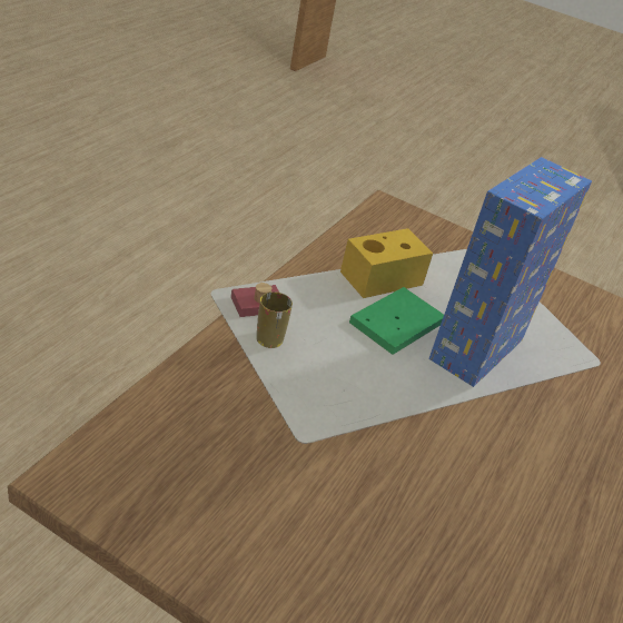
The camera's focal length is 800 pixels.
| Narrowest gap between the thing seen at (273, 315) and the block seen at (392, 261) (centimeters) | 14.5 cm |
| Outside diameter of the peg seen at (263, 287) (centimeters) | 2.1 cm |
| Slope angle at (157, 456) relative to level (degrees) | 0° |
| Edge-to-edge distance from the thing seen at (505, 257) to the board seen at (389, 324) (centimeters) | 2.5 cm |
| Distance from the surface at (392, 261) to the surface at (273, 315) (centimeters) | 21.2 cm |
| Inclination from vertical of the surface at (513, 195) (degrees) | 90° |
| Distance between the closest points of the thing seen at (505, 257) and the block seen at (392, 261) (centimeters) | 9.2 cm |
